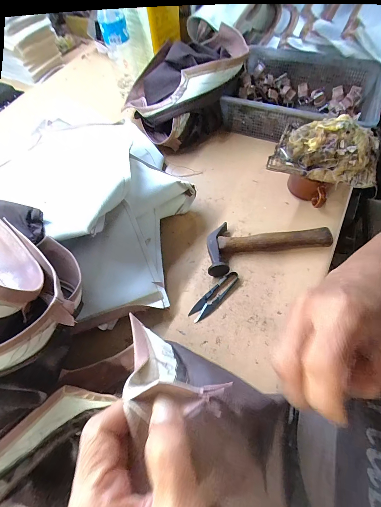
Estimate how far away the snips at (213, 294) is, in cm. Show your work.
Edge pixels: (238, 276), (193, 321)
Real size: about 10.0 cm
Apparent size = sqrt((238 - 193)^2 + (321 - 276)^2) = 64 px
Focal length: about 250 px
Depth = focal length * real size / apparent size = 250 * 10.0 / 64 = 39.1 cm
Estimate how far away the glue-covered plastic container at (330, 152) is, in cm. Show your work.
Edge pixels: (268, 157), (376, 175)
Real size: about 17.2 cm
Apparent size = sqrt((376 - 268)^2 + (175 - 157)^2) = 109 px
Depth = focal length * real size / apparent size = 250 * 17.2 / 109 = 39.4 cm
